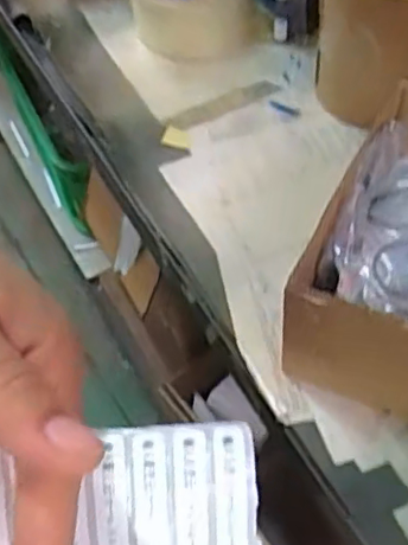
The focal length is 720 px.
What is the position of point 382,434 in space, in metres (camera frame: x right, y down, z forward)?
(0.109, 0.099, 0.428)

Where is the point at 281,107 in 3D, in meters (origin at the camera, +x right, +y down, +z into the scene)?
(0.065, -0.136, 0.619)

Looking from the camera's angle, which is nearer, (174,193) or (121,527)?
(121,527)

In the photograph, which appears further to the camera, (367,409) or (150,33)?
(150,33)

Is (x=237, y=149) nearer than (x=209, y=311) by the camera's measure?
No

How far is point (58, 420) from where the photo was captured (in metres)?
0.185

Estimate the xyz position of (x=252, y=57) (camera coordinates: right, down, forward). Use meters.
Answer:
(0.042, -0.184, 0.650)

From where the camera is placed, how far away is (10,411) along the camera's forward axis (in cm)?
18.0

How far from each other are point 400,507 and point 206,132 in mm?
342

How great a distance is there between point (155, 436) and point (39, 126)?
0.936 metres

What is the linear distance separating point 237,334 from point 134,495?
264mm

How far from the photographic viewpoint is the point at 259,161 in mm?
577

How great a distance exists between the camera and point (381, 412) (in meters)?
0.435

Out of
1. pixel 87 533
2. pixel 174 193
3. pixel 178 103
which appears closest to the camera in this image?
pixel 87 533

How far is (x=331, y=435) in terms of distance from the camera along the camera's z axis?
42.3 cm

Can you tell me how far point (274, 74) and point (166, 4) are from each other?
0.109 metres

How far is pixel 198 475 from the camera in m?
0.227

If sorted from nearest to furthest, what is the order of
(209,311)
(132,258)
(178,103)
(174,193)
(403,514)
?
1. (403,514)
2. (209,311)
3. (174,193)
4. (178,103)
5. (132,258)

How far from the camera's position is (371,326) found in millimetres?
383

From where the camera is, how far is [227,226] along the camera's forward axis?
54.4cm

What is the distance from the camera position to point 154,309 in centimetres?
90.0

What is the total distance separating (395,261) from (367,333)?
0.151 ft

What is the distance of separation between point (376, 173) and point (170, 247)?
0.153 meters
